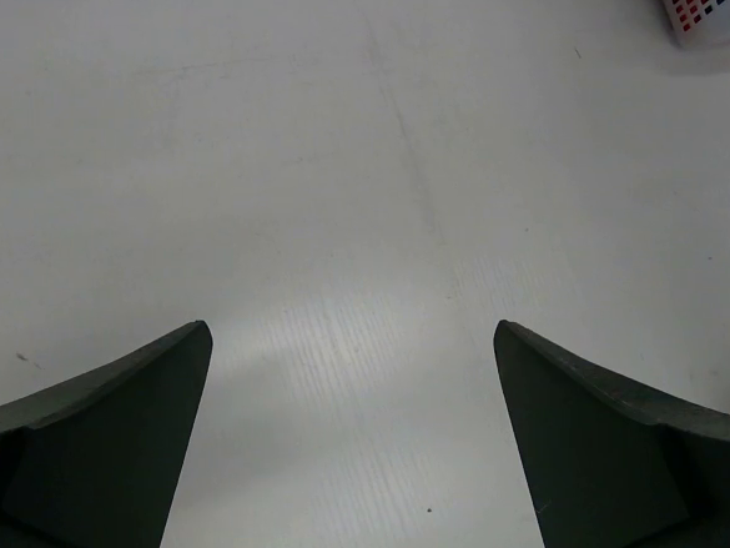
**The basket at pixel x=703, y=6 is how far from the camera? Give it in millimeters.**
about 480mm

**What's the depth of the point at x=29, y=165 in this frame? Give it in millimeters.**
about 312mm

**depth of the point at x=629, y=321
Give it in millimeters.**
about 441mm

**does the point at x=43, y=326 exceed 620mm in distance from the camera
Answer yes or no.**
no

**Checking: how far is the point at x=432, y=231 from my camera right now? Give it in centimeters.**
about 39.3cm

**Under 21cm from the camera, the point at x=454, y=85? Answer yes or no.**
no

